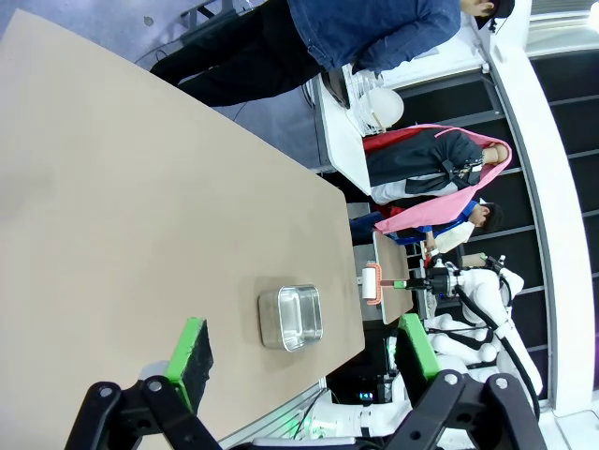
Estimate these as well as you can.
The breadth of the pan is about 129 mm.
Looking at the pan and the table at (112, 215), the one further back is the pan.
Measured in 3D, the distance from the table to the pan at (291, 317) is 409 mm.
